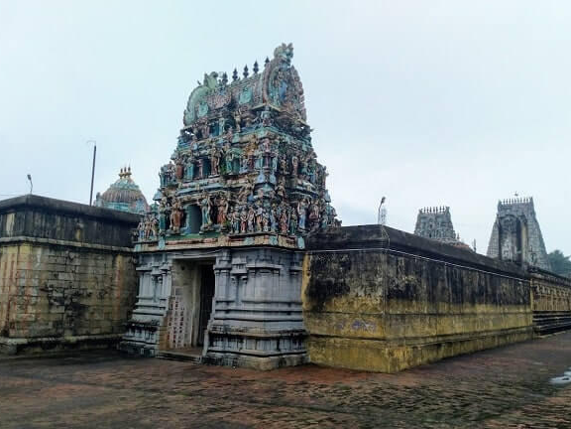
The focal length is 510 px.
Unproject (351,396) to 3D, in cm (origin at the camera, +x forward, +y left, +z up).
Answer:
(1072, -138, -380)

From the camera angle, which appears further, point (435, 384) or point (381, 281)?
point (381, 281)

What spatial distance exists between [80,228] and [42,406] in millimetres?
10688

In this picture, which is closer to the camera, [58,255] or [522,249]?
[58,255]

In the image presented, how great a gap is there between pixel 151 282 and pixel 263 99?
7661 millimetres

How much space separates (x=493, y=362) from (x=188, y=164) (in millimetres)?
12286

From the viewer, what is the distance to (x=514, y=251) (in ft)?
102

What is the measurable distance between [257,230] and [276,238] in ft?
2.07

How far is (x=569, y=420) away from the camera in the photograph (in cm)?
865

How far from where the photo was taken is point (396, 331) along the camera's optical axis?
14.7 m

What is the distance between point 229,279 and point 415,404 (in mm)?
7679

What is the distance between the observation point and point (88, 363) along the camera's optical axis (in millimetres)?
15094

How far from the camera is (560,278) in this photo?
35355mm

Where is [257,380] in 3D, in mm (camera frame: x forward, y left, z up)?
(12648, 700, -4104)

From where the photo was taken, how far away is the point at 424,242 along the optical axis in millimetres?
17065

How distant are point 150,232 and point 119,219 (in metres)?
2.27

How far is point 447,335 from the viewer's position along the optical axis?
17.6 metres

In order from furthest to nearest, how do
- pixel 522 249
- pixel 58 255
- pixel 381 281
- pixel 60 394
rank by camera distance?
pixel 522 249 → pixel 58 255 → pixel 381 281 → pixel 60 394

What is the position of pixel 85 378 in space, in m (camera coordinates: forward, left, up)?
(12.49, 4.90, -4.02)

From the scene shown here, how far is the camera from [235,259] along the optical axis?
16089 millimetres

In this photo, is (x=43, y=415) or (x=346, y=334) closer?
(x=43, y=415)

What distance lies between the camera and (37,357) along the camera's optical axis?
16.0 meters

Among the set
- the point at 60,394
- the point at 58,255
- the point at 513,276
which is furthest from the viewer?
the point at 513,276
